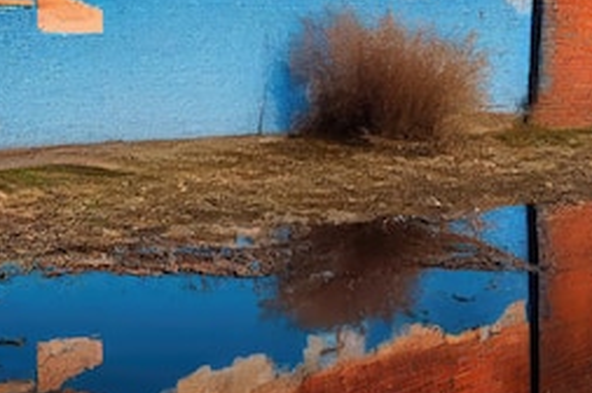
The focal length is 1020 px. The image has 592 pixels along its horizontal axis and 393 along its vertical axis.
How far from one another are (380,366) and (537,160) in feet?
27.5

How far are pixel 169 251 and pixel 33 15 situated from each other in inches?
186

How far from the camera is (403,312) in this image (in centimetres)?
430

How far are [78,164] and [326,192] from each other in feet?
7.65

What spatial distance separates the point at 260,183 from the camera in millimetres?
9014

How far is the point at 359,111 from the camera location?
11478mm

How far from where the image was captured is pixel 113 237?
20.6ft

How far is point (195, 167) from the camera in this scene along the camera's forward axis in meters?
9.78

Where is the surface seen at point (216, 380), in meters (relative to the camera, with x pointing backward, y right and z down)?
(-3.45, -0.26, 0.60)

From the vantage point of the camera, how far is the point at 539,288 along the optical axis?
15.4ft

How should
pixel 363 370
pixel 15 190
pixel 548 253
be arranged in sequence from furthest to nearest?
pixel 15 190 > pixel 548 253 > pixel 363 370

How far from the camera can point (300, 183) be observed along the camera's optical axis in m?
9.09

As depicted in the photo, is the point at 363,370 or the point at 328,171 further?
the point at 328,171

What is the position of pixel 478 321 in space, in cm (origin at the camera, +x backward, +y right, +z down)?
(-413, 74, 51)

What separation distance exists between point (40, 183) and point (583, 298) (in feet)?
17.2

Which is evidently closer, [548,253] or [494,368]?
[494,368]

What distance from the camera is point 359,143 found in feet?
37.1

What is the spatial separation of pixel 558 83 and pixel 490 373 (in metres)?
12.5

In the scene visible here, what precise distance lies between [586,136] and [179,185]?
7.64 meters

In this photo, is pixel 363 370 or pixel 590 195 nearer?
pixel 363 370

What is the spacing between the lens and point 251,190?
8607 millimetres

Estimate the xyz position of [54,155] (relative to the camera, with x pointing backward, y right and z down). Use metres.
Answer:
(-9.68, -2.22, -0.39)

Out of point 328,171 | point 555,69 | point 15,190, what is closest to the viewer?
point 15,190
